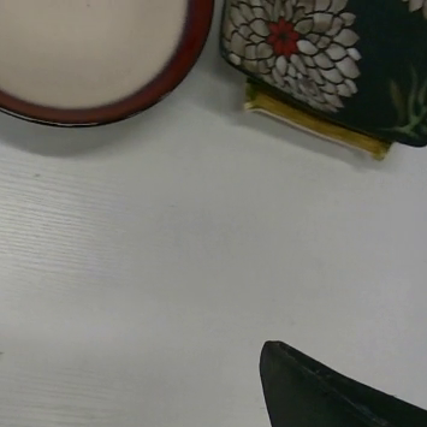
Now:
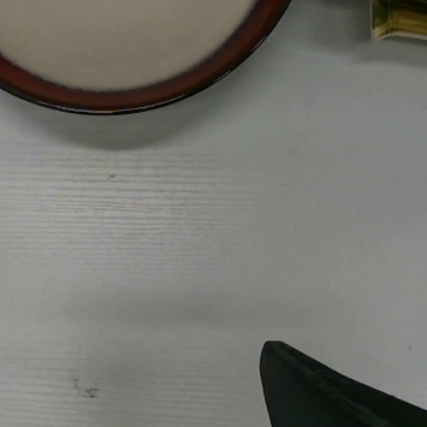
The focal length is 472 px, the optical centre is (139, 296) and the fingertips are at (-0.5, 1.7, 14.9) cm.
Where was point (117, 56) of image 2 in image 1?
[53, 80]
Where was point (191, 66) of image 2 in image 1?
[113, 101]
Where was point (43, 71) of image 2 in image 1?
out of view
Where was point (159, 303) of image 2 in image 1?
[63, 285]
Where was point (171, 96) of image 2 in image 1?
[93, 121]
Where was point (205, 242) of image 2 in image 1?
[105, 240]
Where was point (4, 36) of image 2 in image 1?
out of view
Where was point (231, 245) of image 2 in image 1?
[126, 246]
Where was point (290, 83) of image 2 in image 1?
[184, 130]
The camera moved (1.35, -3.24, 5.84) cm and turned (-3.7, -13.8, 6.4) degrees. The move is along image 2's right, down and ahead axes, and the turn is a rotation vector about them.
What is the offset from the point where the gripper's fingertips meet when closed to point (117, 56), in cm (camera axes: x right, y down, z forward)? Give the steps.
Match in image 1: (53, 80)
Lens distortion: small
With the camera's turn undone = (53, 80) rotated by (3.7, 13.8, -6.4) degrees = (141, 52)
Shift in x = 141 − 117 = 24 px
Pixels from centre = 141 − 139 = 2 px
Depth = (focal length × move right − pixels from centre × move ahead) / shift = (472 × 1.35 − 2 × 5.84) / 24 = (637.2 − 11.68) / 24 = 625.52 / 24 = 26.1 cm
Right of the camera = (x − centre x) × depth / focal length = (117 − 139) × 26.1 / 472 = -1.2 cm
Down from the camera = (y − centre y) × depth / focal length = (56 − 296) × 26.1 / 472 = -13.3 cm
Offset = (right, down, depth) − fingertips = (-1.2, -13.3, 26.1) − (-0.5, 1.7, 14.9) = (-0.7, -15.0, 11.2) cm
Would closing now pinch that exact spot? no
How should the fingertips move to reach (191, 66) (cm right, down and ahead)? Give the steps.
Match in image 1: (113, 101)
Lens distortion: small, but the point shifts too little to triangulate reliably
Estimated depth ≈ 23.2 cm
Right of the camera = (x − centre x) × depth / focal length = (191 − 139) × 23.2 / 472 = 2.6 cm
Down from the camera = (y − centre y) × depth / focal length = (66 − 296) × 23.2 / 472 = -11.3 cm
Offset = (right, down, depth) − fingertips = (2.6, -11.3, 23.2) − (-0.5, 1.7, 14.9) = (3.1, -13.0, 8.3) cm
Would closing now pinch that exact spot? no
